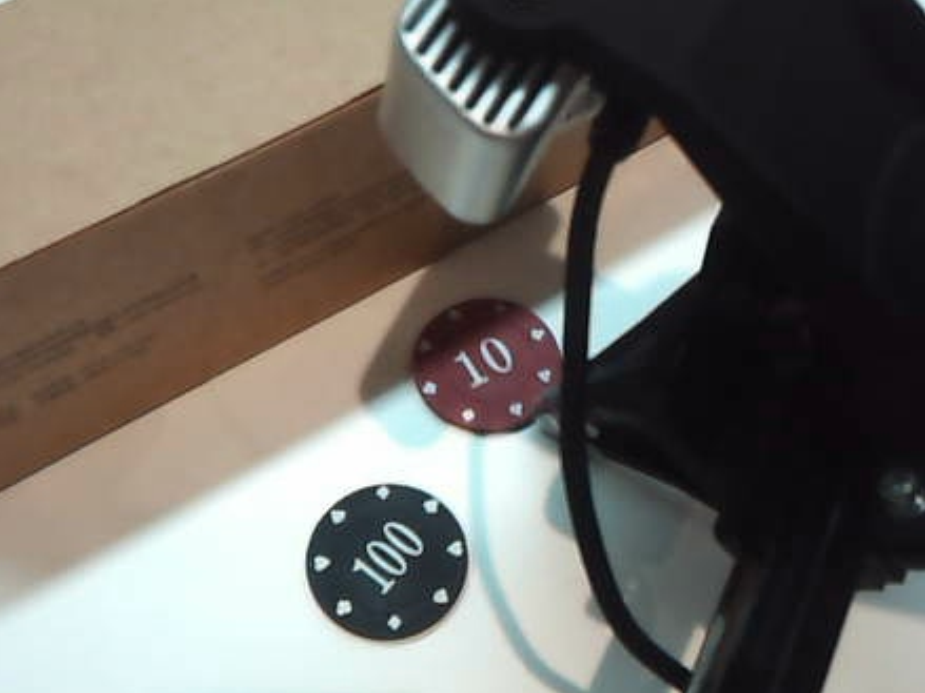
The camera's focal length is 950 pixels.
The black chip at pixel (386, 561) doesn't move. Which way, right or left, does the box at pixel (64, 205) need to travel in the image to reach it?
Right.
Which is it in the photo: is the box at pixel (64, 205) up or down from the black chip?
Up.
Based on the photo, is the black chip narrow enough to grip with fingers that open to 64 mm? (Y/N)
Y.
